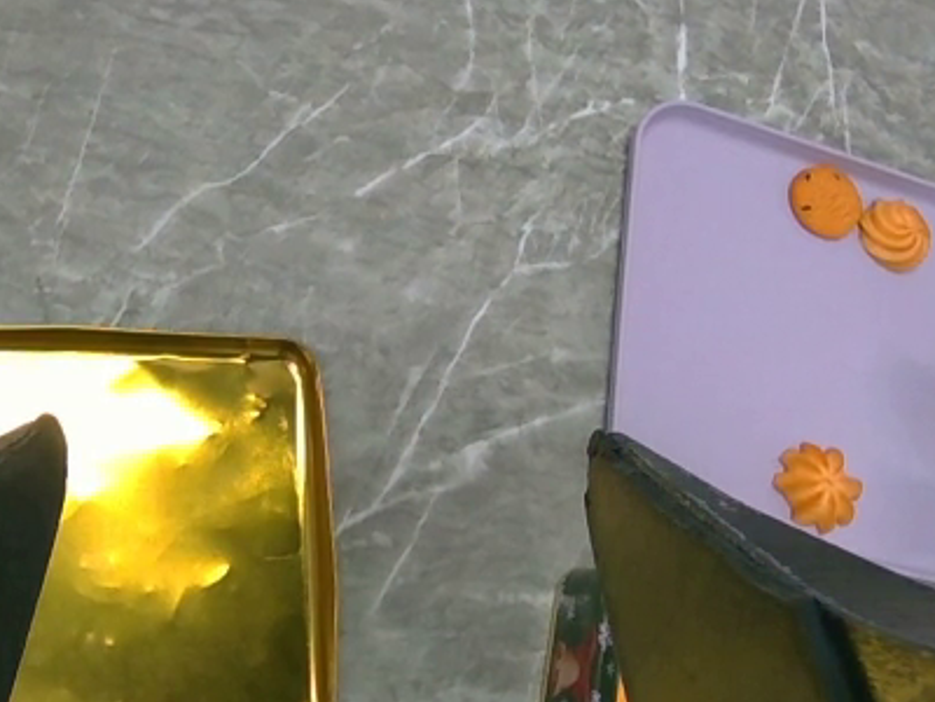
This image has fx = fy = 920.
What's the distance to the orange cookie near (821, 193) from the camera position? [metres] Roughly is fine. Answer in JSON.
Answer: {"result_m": 0.49}
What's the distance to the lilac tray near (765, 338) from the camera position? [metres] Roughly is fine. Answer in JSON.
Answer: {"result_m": 0.46}
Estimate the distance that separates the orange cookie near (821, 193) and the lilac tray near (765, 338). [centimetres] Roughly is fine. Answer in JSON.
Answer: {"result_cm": 9}
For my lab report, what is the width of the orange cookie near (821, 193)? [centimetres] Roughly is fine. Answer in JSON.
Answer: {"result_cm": 4}
